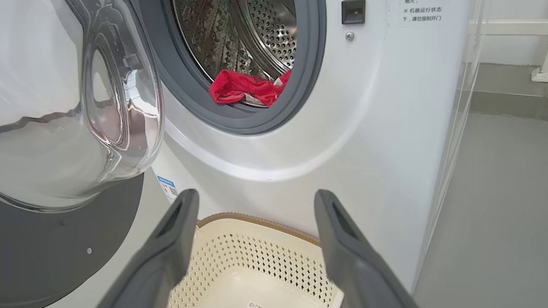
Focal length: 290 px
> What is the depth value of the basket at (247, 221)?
0.545 metres.
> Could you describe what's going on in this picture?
A white front-loading washing machine stands with its round door swung open and a piece of red fabric lying at the edge of the metal drum. Below it is a cream-coloured basket with small holes, and two dark gripper fingers reach in from the bottom of the view. A grey floor is visible on the right.
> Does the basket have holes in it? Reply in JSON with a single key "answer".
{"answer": "yes"}
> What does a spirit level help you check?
Whether a surface is level or plumb
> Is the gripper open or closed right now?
The gripper is open.
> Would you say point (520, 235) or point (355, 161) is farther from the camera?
Point (520, 235).
